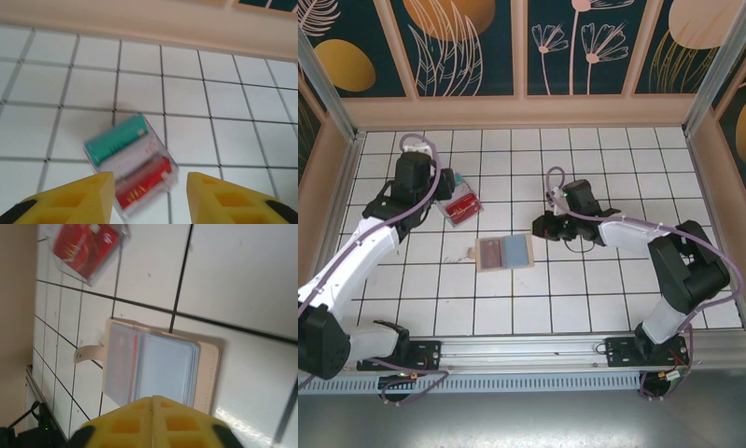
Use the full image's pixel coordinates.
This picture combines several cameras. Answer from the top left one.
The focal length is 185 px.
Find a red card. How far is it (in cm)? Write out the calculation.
Pixel: (142, 184)
Endpoints: (117, 200), (169, 161)
Size in pixels = √((169 − 117)² + (200 − 161)²) = 65 px
True size ≈ 9.0 cm
Distance from the camera = focal length × true size ÷ size in pixels = 185 × 9.0 ÷ 65 = 25.6 cm
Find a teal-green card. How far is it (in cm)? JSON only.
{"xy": [117, 140], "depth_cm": 26.5}
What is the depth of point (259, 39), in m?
0.494
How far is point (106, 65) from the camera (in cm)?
40.6
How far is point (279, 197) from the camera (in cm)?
32.7
